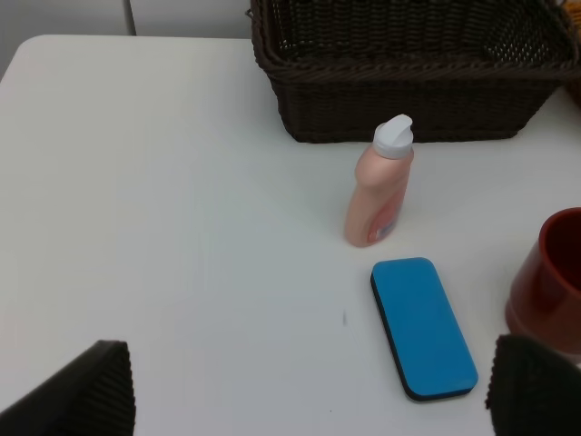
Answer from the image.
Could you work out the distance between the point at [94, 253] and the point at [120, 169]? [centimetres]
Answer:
~9.9 cm
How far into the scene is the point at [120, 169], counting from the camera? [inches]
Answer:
~20.3 in
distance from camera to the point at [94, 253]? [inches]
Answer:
~17.8 in
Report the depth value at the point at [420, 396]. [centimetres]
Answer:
~38.7 cm
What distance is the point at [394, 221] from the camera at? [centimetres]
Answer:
~47.4 cm
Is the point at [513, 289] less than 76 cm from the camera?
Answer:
yes
